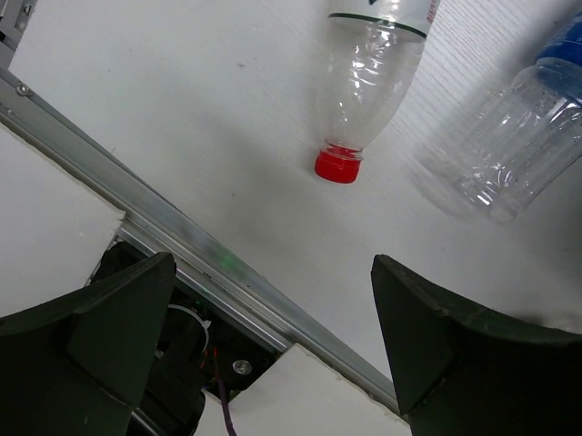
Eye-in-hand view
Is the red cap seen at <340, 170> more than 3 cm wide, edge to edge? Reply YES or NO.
NO

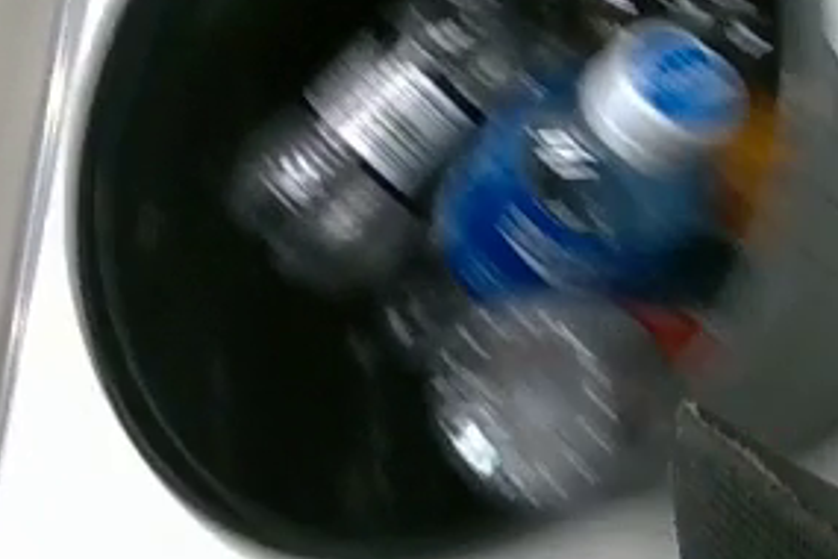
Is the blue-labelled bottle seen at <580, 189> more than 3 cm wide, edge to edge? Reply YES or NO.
YES

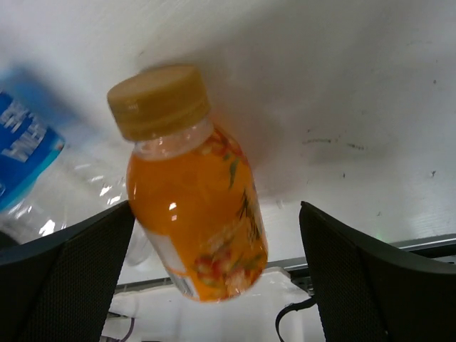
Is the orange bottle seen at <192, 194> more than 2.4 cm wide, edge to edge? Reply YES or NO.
YES

